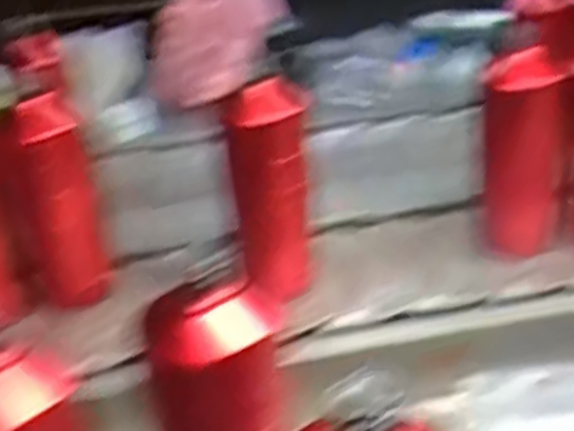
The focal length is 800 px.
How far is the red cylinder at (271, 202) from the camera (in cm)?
70.6
